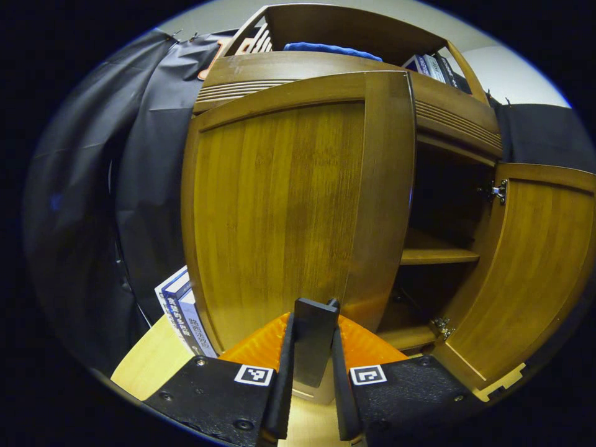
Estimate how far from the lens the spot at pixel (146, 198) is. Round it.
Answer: 0.45 m
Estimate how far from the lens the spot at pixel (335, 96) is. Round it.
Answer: 0.11 m
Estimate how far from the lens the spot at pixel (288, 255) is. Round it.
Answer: 0.16 m
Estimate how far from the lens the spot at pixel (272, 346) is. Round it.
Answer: 0.09 m
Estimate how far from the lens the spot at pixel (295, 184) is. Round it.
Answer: 0.15 m
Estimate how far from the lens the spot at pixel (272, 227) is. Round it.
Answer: 0.16 m
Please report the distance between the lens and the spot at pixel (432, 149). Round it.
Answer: 0.24 m
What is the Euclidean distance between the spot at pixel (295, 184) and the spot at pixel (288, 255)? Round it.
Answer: 0.07 m
